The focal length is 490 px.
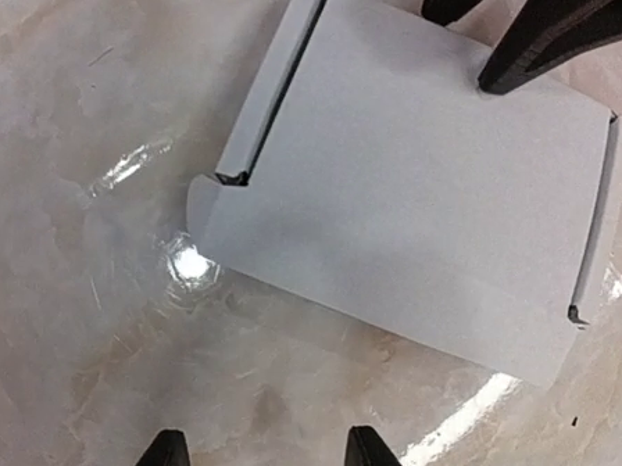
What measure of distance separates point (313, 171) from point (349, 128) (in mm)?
18

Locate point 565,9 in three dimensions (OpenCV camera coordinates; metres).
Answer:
(0.069, -0.057, 0.109)

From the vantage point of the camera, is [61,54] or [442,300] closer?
[442,300]

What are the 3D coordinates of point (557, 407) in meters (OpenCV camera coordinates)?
(0.098, 0.069, 0.170)

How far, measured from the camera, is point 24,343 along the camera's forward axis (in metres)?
0.162

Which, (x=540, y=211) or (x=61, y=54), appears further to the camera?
(x=61, y=54)

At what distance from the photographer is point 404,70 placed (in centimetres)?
15.3

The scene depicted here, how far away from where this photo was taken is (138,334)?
165 millimetres

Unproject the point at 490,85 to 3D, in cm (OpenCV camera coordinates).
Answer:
(5.9, -4.7, 14.6)

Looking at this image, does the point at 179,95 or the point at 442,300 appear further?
the point at 179,95

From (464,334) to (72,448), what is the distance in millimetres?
146

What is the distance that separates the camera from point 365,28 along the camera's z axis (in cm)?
15.5

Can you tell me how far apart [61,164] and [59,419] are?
9.9cm

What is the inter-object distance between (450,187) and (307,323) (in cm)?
6.7

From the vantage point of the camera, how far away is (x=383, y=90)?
0.152m

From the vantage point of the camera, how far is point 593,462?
167 millimetres

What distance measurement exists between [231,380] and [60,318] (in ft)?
0.223

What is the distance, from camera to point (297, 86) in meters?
0.151

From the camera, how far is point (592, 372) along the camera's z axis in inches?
6.76

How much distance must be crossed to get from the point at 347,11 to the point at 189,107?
68 mm

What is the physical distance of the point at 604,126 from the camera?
15.7cm
